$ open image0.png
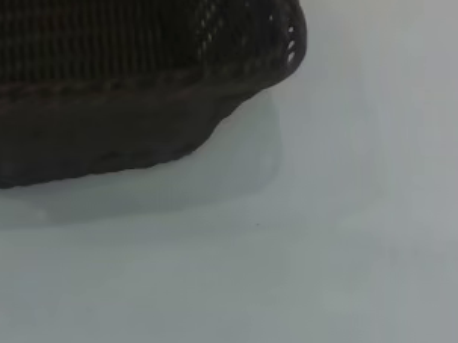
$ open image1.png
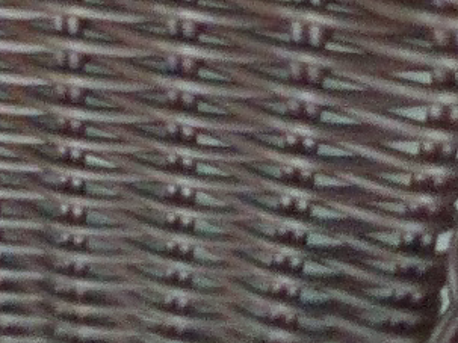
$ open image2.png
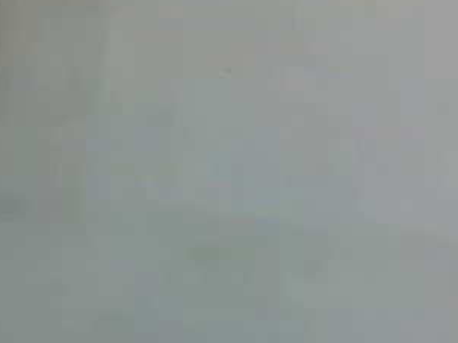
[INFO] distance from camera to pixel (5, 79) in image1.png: 190 millimetres
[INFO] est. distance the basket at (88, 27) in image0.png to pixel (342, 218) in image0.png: 190 millimetres
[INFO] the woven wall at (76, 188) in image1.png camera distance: 194 millimetres
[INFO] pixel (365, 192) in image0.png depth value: 536 millimetres
